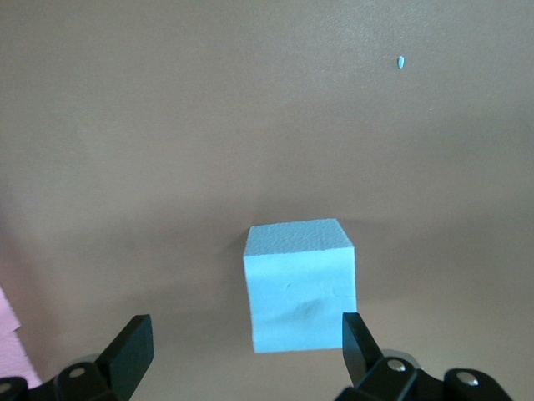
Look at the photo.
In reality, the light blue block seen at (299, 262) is 0.06 metres wide.
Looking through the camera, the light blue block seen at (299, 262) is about 0.17 metres away.
